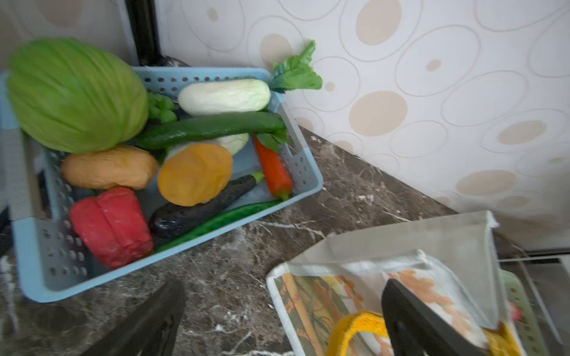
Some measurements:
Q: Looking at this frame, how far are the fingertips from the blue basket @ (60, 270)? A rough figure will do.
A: 19 centimetres
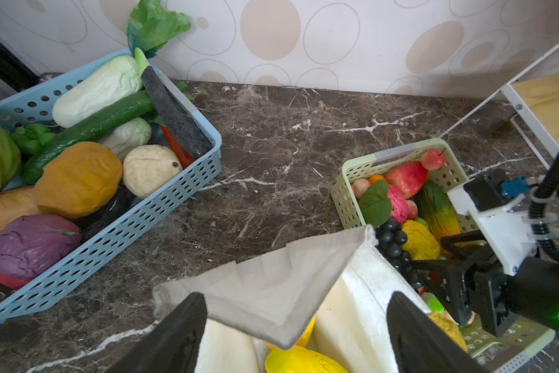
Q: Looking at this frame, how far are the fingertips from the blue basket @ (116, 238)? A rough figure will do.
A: 27 centimetres
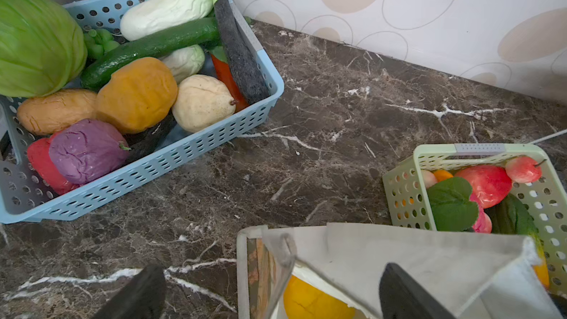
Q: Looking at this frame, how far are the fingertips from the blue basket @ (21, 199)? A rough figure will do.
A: 26 centimetres
